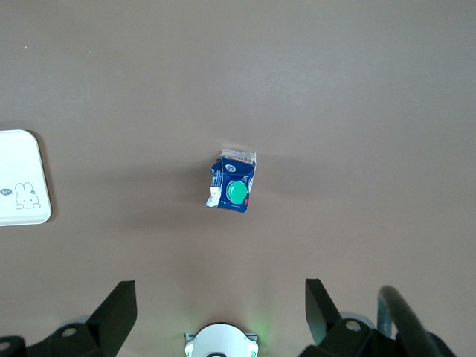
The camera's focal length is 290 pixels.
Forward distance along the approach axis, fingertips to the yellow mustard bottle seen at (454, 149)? I can't answer that: there isn't a yellow mustard bottle in the photo.
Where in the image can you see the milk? (234, 192)
